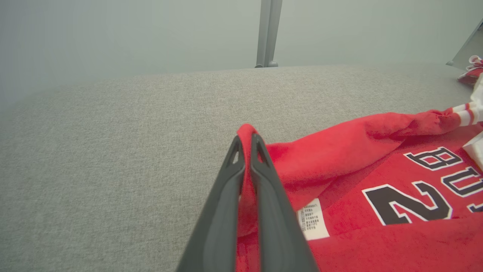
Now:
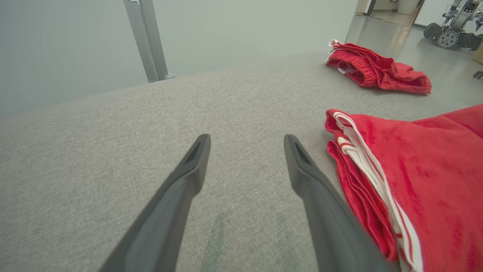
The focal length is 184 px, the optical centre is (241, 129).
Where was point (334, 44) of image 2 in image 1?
[476, 61]
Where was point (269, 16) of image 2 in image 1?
[385, 17]
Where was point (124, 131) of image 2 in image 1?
[298, 103]
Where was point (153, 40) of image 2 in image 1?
[271, 27]
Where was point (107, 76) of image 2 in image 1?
[226, 54]
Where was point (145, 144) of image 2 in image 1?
[322, 118]
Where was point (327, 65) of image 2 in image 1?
[460, 80]
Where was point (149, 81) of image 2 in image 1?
[257, 64]
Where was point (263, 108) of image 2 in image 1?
[413, 110]
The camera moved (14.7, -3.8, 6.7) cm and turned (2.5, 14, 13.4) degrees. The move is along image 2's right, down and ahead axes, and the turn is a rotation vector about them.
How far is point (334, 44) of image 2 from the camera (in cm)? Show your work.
Same point in image 1: (476, 61)
Lens distortion: too large to triangulate
Estimated depth ≈ 38.3 cm
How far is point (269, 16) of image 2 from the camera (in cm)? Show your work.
Same point in image 1: (385, 17)
Lens distortion: too large to triangulate
Estimated depth ≈ 72.8 cm
